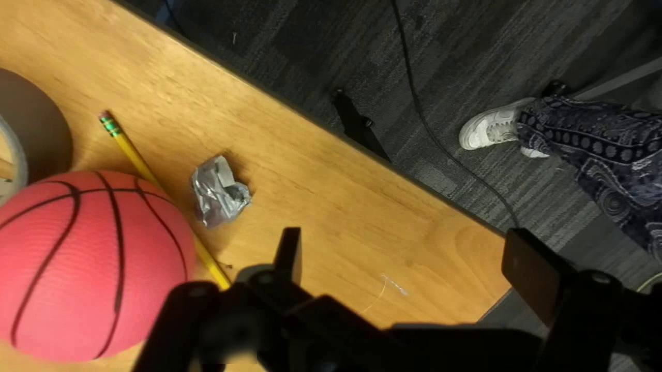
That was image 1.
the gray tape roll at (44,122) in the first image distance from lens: 24.9 cm
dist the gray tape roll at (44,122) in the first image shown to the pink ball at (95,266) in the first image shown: 11.9 cm
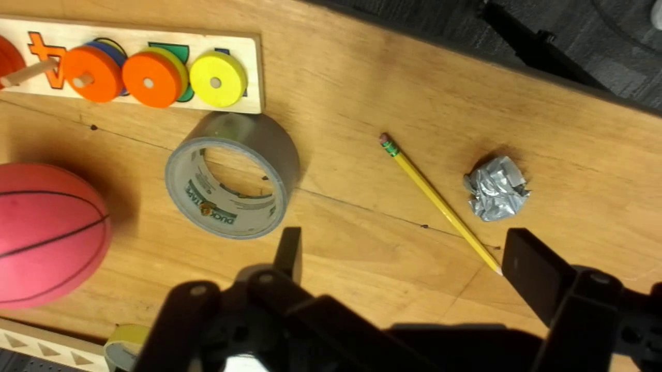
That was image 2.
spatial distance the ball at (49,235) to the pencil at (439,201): 29.1 cm
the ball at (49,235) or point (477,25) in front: the ball at (49,235)
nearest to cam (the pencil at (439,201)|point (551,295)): point (551,295)
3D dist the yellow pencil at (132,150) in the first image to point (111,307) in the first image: 12.1 cm
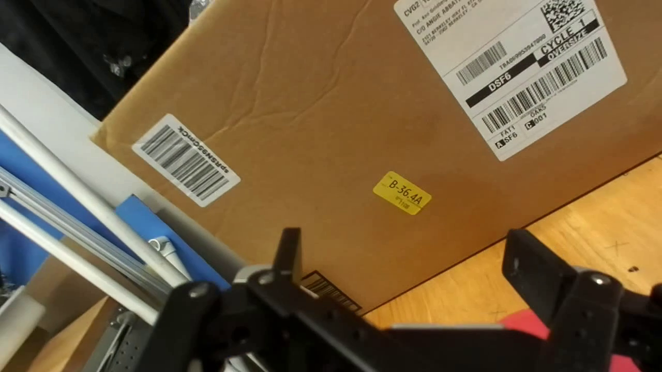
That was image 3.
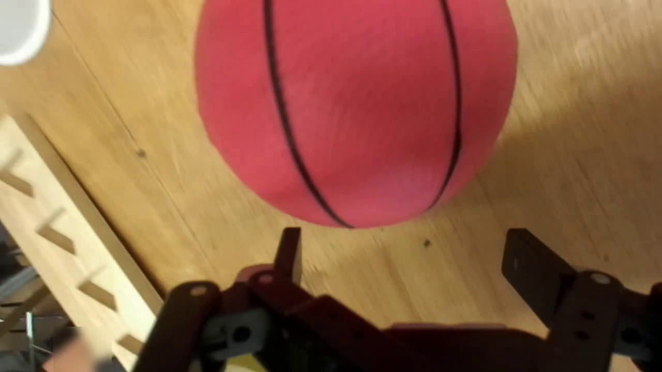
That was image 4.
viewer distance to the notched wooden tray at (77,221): 26.2 cm
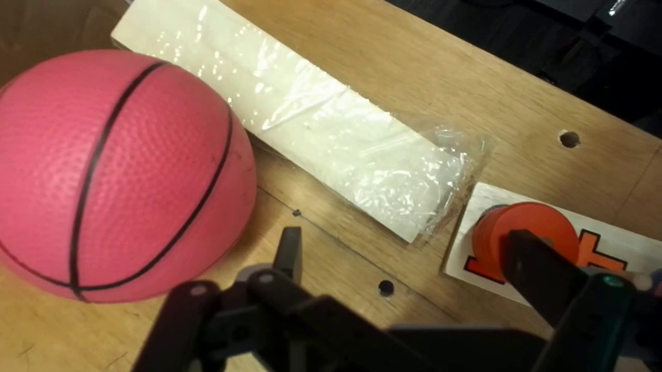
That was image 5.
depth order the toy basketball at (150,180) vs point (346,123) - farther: point (346,123)
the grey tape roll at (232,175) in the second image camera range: 32.5 cm
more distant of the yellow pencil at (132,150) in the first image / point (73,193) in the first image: the yellow pencil at (132,150) in the first image
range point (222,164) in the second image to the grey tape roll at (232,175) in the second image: 1.3 cm
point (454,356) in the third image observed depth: 8.8 cm
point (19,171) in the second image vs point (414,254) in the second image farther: point (414,254) in the second image
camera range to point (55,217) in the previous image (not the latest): 26.5 cm
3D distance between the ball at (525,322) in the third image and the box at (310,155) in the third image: 21.3 cm
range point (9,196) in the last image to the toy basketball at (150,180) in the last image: 4.5 cm
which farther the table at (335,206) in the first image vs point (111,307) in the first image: the table at (335,206) in the first image
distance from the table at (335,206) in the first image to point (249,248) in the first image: 8.2 cm
